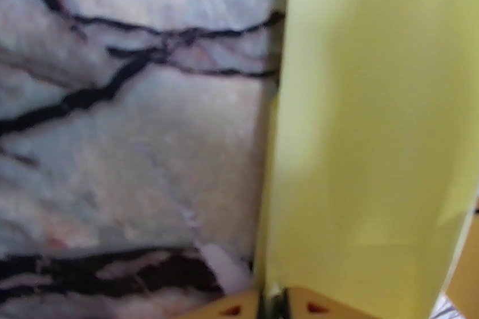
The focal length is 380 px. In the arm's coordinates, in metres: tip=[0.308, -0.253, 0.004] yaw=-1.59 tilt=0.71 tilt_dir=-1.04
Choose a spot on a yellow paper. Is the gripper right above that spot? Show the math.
Yellow paper: pixel (392, 56)
Where the gripper would land: (253, 289)
Error right in the image ≈ 0.045 m
Error up in the image ≈ 0.060 m
Image right, in the arm's axes = (cos(yaw), sin(yaw)) = (cos(-1.59), sin(-1.59)) = (-0.019, -1.000)
Image up, in the arm's axes = (-sin(yaw), cos(yaw)) = (1.000, -0.019)
Move = error right * image right + error up * image up = 0.045 * (-0.019, -1.000) + 0.060 * (1.000, -0.019) = (0.059, -0.046) m
Target = tip + move = (0.308, -0.253) + (0.059, -0.046) = (0.367, -0.299) m
Length of the move = sqrt(0.059^2 + (-0.046)^2) = 0.075 m
Lined up (within 0.02 m)? 0.075 >= 0.02, so no
